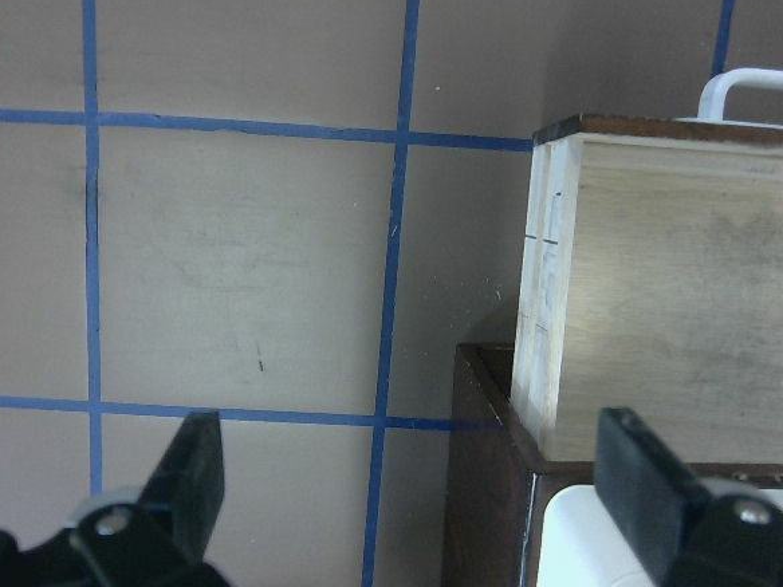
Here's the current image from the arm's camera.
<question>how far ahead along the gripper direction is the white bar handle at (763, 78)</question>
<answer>Estimated 21 cm.</answer>
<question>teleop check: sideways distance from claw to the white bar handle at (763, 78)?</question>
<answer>20 cm right.</answer>
